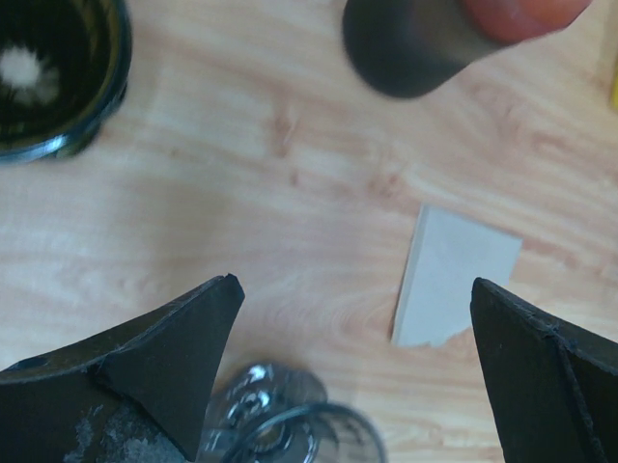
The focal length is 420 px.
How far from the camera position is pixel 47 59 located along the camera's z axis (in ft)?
0.762

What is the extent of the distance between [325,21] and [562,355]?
0.269 m

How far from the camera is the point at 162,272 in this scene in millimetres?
264

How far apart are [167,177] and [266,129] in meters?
0.069

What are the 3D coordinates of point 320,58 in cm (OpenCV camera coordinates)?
(0.8, -11.8, 28.6)

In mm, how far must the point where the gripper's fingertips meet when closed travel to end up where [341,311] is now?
165

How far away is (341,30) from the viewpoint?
0.947 ft

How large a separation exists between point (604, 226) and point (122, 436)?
48.0 centimetres

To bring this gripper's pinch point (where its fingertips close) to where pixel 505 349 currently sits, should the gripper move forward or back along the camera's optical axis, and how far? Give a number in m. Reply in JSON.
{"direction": "back", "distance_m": 0.039}

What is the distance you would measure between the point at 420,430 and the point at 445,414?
0.091 ft

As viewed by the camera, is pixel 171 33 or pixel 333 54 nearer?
pixel 171 33

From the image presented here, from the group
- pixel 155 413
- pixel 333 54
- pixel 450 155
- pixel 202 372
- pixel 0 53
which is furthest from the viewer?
pixel 450 155

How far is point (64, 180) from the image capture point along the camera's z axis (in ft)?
0.794

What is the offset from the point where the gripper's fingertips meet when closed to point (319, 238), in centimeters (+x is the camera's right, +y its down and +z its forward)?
(-0.7, -1.4, 14.9)

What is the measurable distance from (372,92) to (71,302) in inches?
9.20

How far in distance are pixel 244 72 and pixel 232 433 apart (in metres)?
0.235

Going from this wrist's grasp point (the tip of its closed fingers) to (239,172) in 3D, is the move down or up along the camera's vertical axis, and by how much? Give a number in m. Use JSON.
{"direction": "up", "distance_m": 0.057}

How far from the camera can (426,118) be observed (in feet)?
1.047

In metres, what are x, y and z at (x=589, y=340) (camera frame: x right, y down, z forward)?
(0.061, 0.024, 0.084)

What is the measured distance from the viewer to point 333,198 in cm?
29.8

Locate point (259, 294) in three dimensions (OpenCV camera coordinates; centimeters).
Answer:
(-3.2, 4.3, 28.6)

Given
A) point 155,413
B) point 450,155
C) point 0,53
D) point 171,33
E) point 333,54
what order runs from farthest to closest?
1. point 450,155
2. point 333,54
3. point 171,33
4. point 0,53
5. point 155,413

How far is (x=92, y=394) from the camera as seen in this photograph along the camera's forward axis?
73 mm

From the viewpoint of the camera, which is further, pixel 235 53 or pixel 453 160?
pixel 453 160

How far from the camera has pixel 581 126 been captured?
38.3 centimetres

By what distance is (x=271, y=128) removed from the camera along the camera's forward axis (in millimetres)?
279

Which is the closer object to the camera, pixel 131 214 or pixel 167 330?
pixel 167 330
